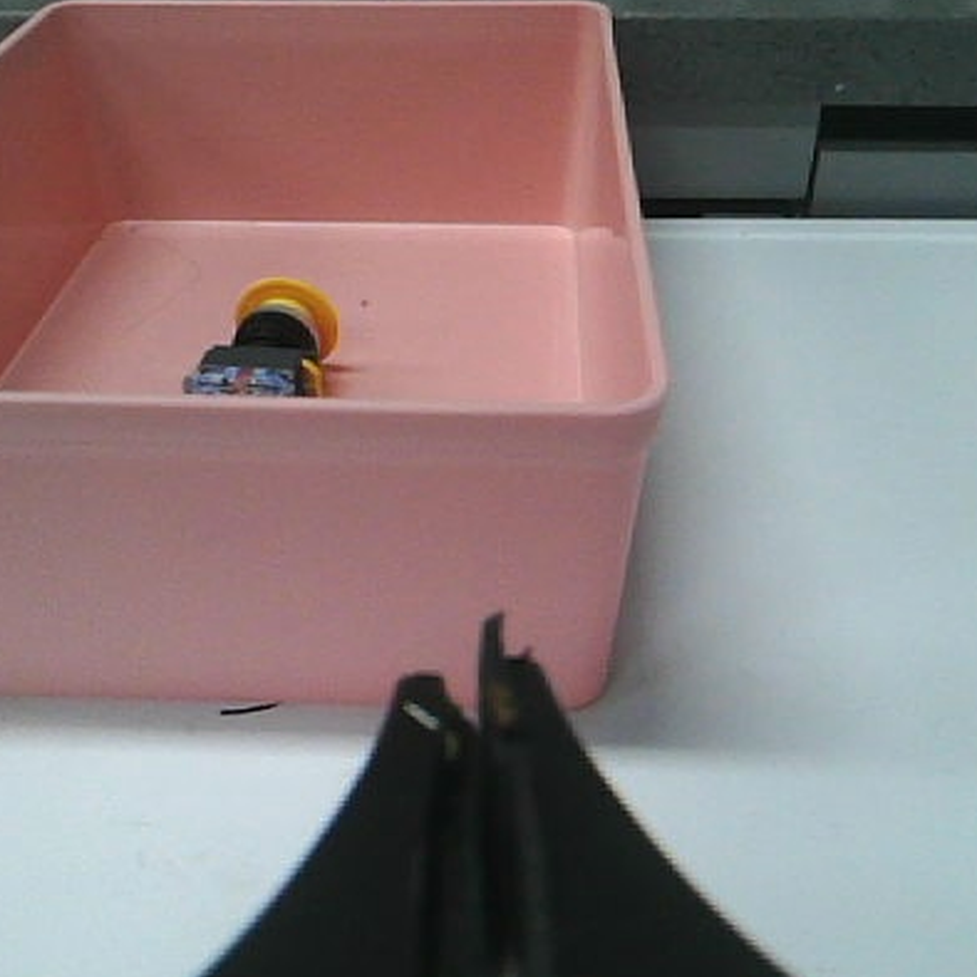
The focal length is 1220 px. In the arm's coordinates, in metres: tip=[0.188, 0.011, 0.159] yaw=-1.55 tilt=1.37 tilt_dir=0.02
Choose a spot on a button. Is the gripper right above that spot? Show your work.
Button: at (264, 348)
Spot straight below the gripper: below the picture
Error right in the picture ≈ -0.071 m
Error up in the picture ≈ 0.285 m
Picture right, in the arm's axes = (cos(yaw), sin(yaw)) = (cos(-1.55), sin(-1.55)) = (0.021, -1.000)
Picture up, in the arm's axes = (-sin(yaw), cos(yaw)) = (1.000, 0.021)
Move = error right × picture right + error up × picture up = -0.071 × (0.021, -1.000) + 0.285 × (1.000, 0.021) = (0.284, 0.077) m
Goal = tip + move = (0.188, 0.011) + (0.284, 0.077) = (0.472, 0.088) m
Distance to move = √(0.284² + 0.077²) = 0.294 m
Lined up (within 0.02 m)? 0.294 ≥ 0.02, so no
